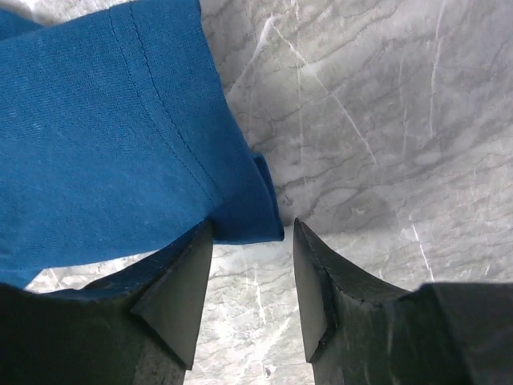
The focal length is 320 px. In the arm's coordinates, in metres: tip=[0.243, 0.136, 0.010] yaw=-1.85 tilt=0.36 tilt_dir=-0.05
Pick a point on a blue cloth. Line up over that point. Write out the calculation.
Blue cloth: pixel (123, 147)
Spot straight below the gripper: (251, 230)
Gap right in the picture ≈ -0.045 m
Gap up in the picture ≈ 0.047 m
Picture right, in the arm's axes = (cos(yaw), sin(yaw)) = (cos(-1.85), sin(-1.85)) = (-0.276, -0.961)
Picture up, in the arm's axes = (-sin(yaw), cos(yaw)) = (0.961, -0.276)
Move = gap right × picture right + gap up × picture up = -0.045 × (-0.276, -0.961) + 0.047 × (0.961, -0.276) = (0.058, 0.030) m
Target = tip + move = (0.243, 0.136) + (0.058, 0.030) = (0.301, 0.166) m
Length of the move = √(0.058² + 0.030²) = 0.065 m
Lined up to begin with (within 0.02 m)? 0.065 ≥ 0.02, so no
